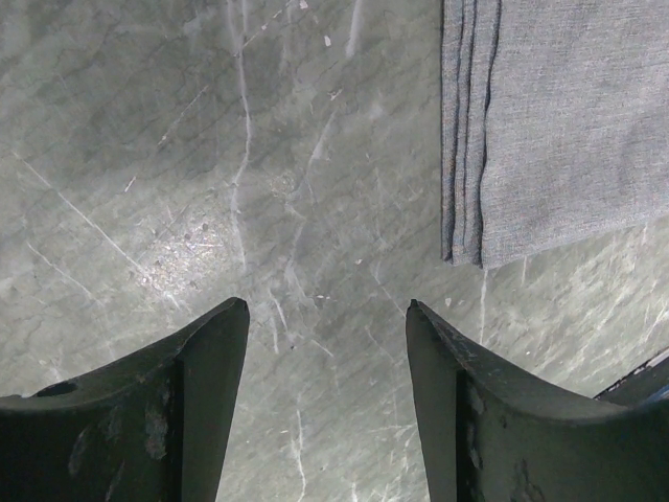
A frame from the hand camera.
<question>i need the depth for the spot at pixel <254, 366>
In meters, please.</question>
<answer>Maybe 0.242 m.</answer>
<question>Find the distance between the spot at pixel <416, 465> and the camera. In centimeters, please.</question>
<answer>I'd estimate 34.5 cm.</answer>
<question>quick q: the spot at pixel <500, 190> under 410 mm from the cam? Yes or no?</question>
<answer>Yes.</answer>
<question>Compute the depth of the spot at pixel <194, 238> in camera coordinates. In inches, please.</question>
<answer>Depth: 7.7 in.</answer>
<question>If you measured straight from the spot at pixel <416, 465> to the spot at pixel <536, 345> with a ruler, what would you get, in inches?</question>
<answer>roughly 5.1 in</answer>
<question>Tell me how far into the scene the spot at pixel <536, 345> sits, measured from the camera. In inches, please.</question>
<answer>The depth is 12.9 in.</answer>
